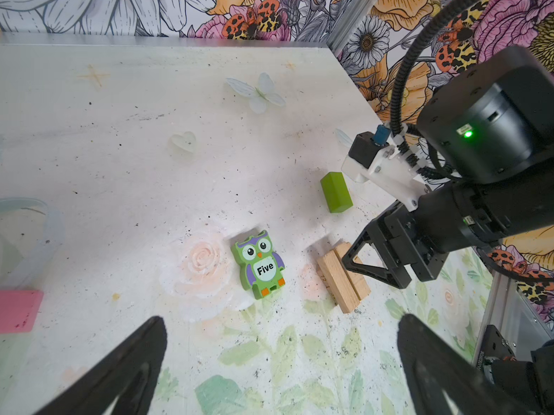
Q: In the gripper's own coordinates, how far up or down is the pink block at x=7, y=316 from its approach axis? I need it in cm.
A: It's 7.5 centimeters down.
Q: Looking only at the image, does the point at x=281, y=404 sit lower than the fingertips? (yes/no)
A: Yes.
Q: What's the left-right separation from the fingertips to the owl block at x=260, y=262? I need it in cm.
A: It comes to 2.6 centimeters left.
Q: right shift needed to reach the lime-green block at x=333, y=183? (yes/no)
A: yes
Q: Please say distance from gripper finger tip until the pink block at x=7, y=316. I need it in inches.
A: Something like 9.3 inches.
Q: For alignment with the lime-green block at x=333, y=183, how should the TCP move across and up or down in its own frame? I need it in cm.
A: You'd move 8.8 centimeters right and 7.9 centimeters down.
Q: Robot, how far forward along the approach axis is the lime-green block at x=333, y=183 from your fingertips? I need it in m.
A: 0.307 meters.
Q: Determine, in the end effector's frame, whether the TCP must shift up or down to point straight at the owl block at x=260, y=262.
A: The gripper should go down.
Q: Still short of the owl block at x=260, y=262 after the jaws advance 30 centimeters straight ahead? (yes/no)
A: no
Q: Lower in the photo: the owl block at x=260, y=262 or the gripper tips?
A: In the photo, the gripper tips appear lower than the owl block at x=260, y=262.
